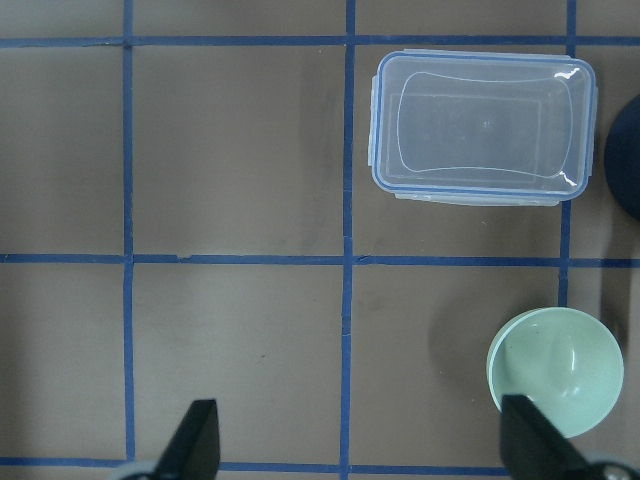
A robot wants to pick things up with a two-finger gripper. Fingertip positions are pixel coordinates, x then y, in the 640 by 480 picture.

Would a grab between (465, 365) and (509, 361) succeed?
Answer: Yes

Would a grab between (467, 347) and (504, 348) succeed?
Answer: Yes

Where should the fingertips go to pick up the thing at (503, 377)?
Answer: [[471, 343], [502, 346]]

